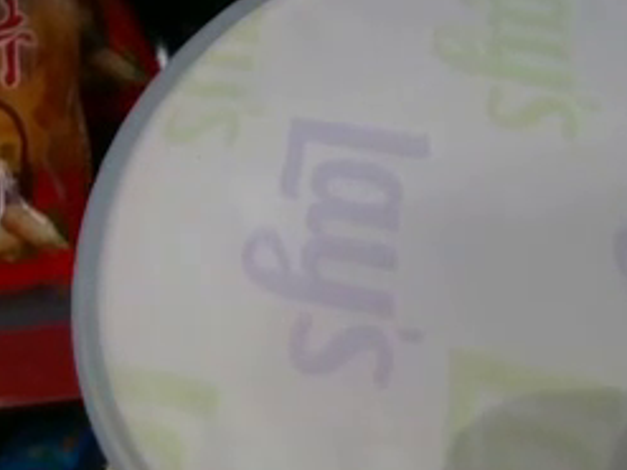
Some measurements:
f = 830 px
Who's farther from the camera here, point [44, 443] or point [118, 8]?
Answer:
point [44, 443]
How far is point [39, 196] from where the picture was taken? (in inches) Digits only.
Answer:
16.2
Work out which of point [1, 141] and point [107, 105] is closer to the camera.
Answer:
point [1, 141]
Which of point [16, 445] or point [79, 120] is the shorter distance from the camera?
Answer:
point [79, 120]
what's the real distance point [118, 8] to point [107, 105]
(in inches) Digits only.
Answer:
2.3
